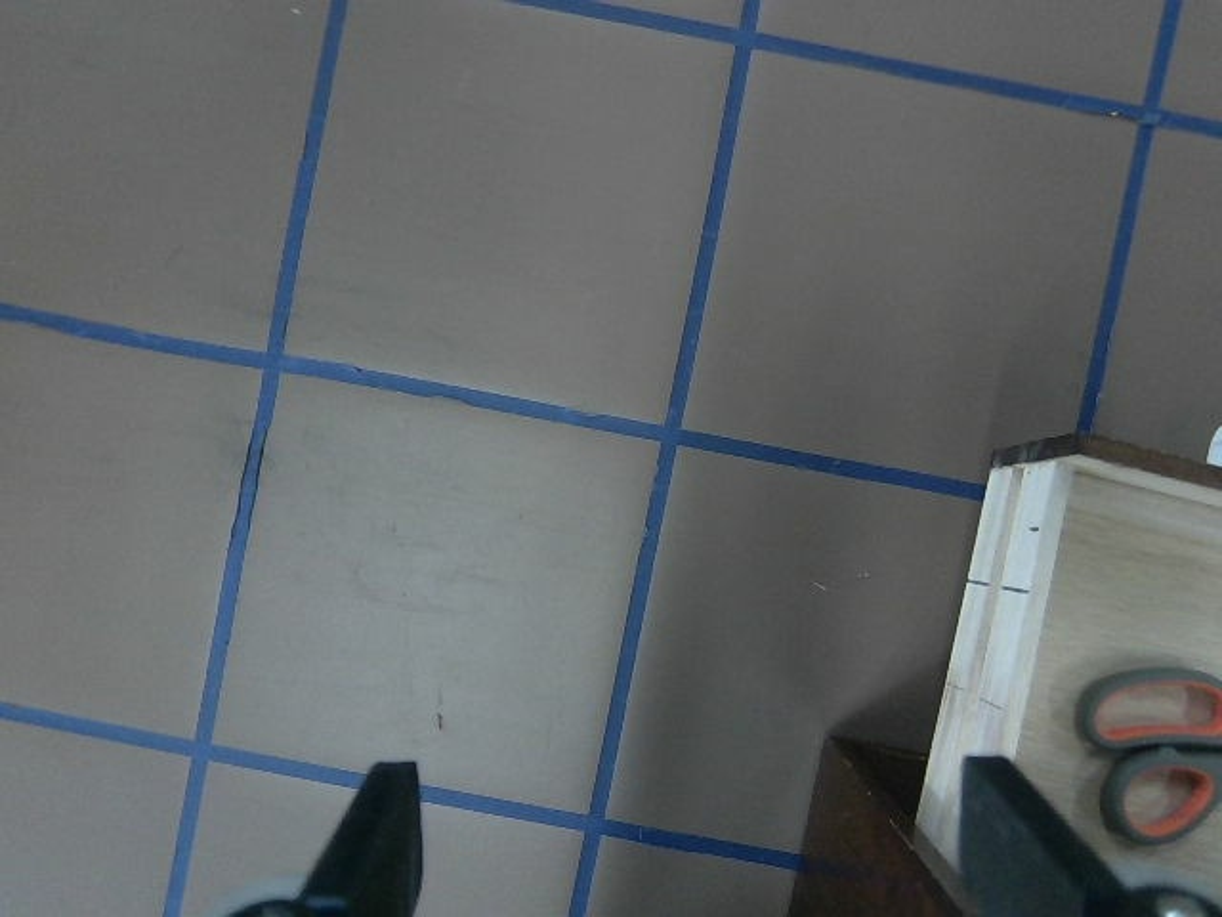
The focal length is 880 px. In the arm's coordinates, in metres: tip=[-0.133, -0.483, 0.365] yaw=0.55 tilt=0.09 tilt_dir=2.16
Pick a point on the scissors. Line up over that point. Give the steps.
Scissors: at (1152, 715)
Going straight down, the gripper lands at: (639, 547)
Gap right in the image: about 0.233 m
Gap up in the image: about -0.066 m
Image right, in the arm's axes = (cos(yaw), sin(yaw)) = (cos(0.55), sin(0.55)) = (0.853, 0.523)
Image up, in the arm's axes = (-sin(yaw), cos(yaw)) = (-0.523, 0.853)
Move = gap right * image right + gap up * image up = 0.233 * (0.853, 0.523) + (-0.066) * (-0.523, 0.853) = (0.233, 0.066) m
Goal = tip + move = (-0.133, -0.483) + (0.233, 0.066) = (0.100, -0.417) m
Distance to move = sqrt(0.233^2 + 0.066^2) = 0.242 m
Lined up to begin with (within 0.02 m)? 0.242 >= 0.02, so no
